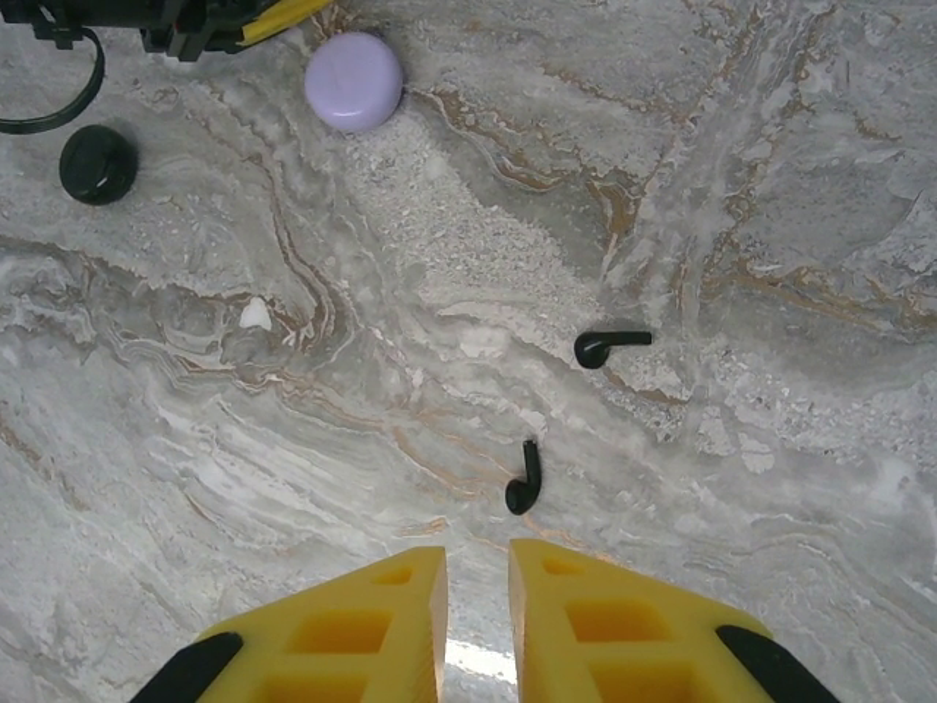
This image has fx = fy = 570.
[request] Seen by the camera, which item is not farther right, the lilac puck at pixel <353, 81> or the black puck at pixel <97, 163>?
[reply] the black puck
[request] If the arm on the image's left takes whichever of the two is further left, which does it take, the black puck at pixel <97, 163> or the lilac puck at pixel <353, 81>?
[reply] the black puck
